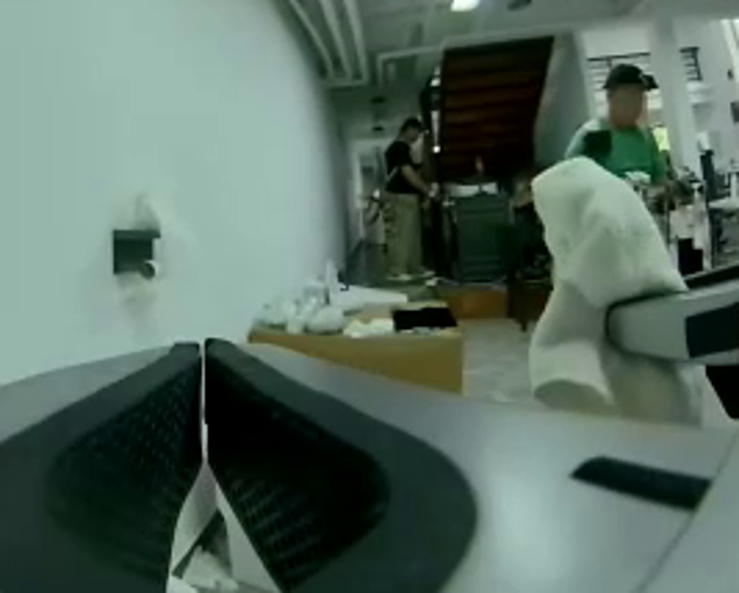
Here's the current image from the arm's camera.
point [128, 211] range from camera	33 in
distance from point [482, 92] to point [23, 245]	207 in
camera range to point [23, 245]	21 in
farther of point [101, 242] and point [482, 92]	point [482, 92]
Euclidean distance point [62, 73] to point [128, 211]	14 in
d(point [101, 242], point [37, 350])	10 in
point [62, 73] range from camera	21 in
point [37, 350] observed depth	24 in
